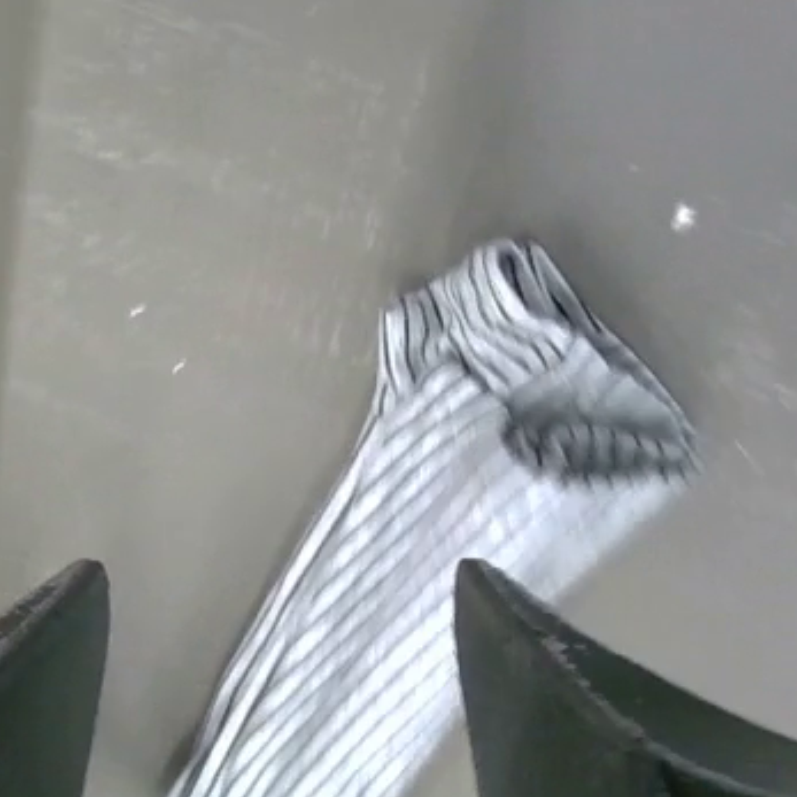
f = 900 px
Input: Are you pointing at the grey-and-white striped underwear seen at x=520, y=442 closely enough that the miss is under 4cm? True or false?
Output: false
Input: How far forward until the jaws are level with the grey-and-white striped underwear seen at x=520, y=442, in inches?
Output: about 2.8in
